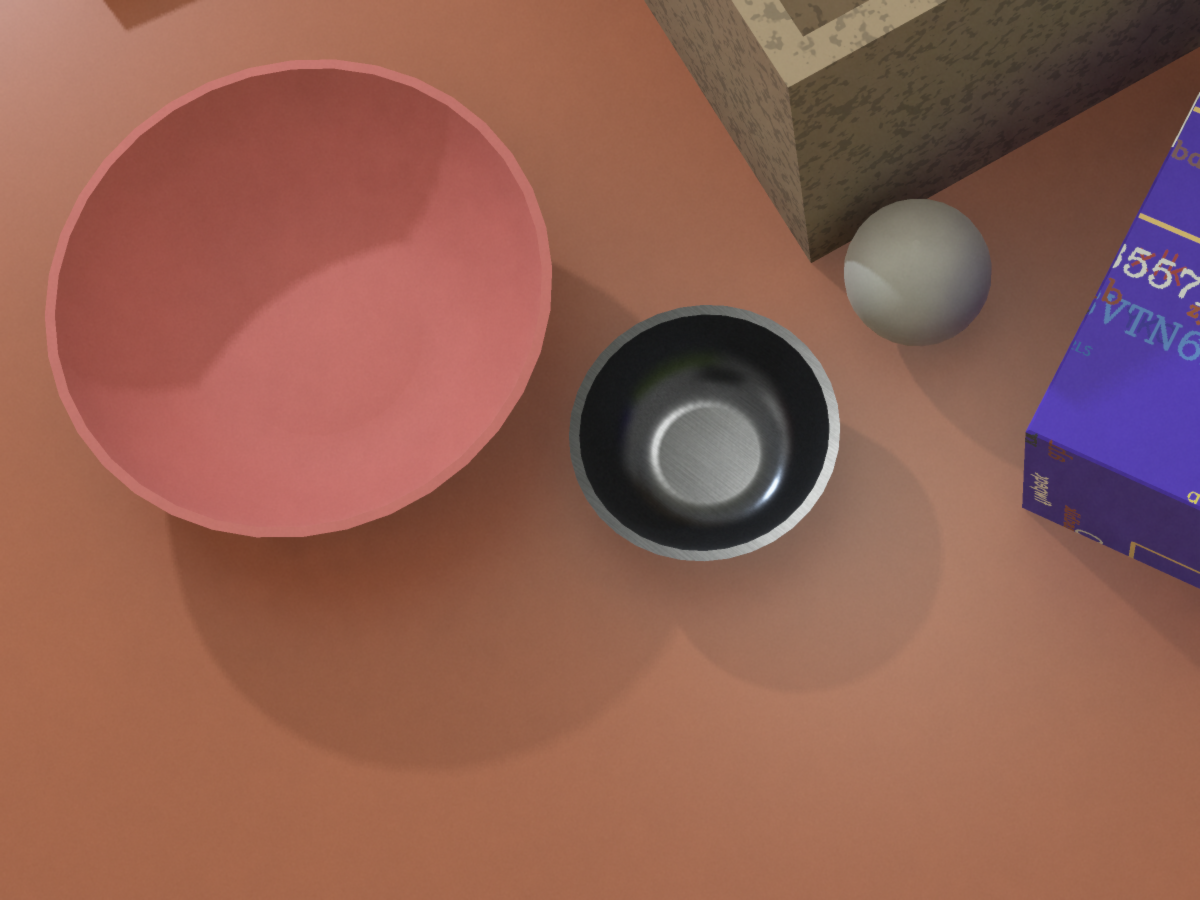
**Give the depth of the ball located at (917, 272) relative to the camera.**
I'd estimate 873 mm.

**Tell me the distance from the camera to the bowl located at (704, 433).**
Somewhere near 904 mm.

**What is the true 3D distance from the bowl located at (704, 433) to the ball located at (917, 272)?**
I'd say 81 mm.

